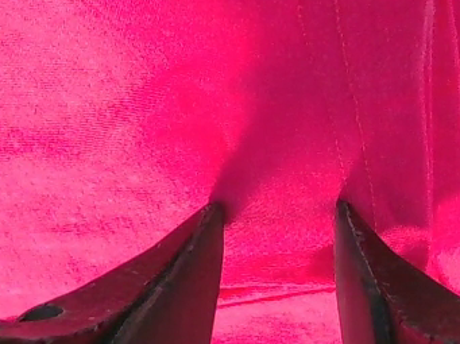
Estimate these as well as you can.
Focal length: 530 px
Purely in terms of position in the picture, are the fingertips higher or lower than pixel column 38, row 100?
lower
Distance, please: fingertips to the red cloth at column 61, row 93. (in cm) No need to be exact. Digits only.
6
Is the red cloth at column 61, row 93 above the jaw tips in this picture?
yes
